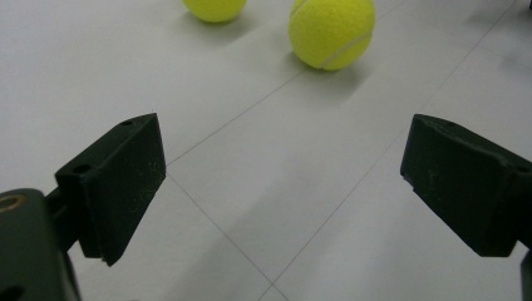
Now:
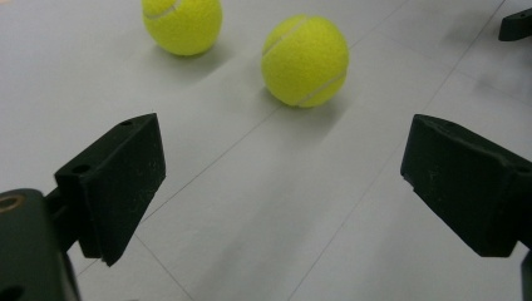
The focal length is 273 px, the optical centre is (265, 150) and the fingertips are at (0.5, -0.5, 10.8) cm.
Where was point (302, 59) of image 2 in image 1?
[331, 15]
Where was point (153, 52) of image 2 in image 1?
[184, 18]
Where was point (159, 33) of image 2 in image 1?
[192, 1]
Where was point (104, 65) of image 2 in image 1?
[136, 30]
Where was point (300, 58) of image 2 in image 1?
[329, 14]
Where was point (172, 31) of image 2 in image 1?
out of view
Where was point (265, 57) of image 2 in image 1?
[293, 16]
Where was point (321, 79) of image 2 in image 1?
[348, 36]
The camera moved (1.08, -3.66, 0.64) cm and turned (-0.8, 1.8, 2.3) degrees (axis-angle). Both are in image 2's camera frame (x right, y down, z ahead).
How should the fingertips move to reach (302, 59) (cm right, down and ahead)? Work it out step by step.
Same point in image 1: (331, 15)
Lens distortion: small
Corrected for the turn = (331, 15) rotated by (0.8, -1.8, -2.3) degrees = (317, 9)
Parallax in y = 9 - 59 = -50 px
Pixels from centre = 9 - 150 = -141 px
Depth = (focal length * move down - pixels from centre * move ahead) / parallax = (273 * (-3.66) - (-141) * 0.64) / (-50) = (-999.18 - (-90.24)) / (-50) = -908.94 / (-50) = 18.2 cm
Right of the camera = (x - centre x) * depth / focal length = (302 - 265) * 18.2 / 273 = 2.5 cm
Down from the camera = (y - centre y) * depth / focal length = (59 - 150) * 18.2 / 273 = -6.1 cm
From the fingertips = (right, down, depth) - fingertips = (2.5, -6.1, 18.2) - (0.5, -0.5, 10.8) = (2.0, -5.6, 7.4) cm
Between the fingers? no
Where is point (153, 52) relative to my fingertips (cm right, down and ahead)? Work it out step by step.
Same point in image 1: (184, 18)
Lens distortion: small
Corrected for the turn = (184, 18) rotated by (0.8, -1.8, -2.3) degrees = (169, 15)
Parallax in y = 15 - 52 = -37 px
Pixels from centre = 15 - 150 = -135 px
Depth = (focal length * move down - pixels from centre * move ahead) / parallax = (273 * (-3.66) - (-135) * 0.64) / (-37) = (-999.18 - (-86.4)) / (-37) = -912.78 / (-37) = 24.7 cm
Right of the camera = (x - centre x) * depth / focal length = (153 - 265) * 24.7 / 273 = -10.1 cm
Down from the camera = (y - centre y) * depth / focal length = (52 - 150) * 24.7 / 273 = -8.9 cm
From the fingertips = (right, down, depth) - fingertips = (-10.1, -8.9, 24.7) - (0.5, -0.5, 10.8) = (-10.6, -8.4, 13.9) cm
Between the fingers? no
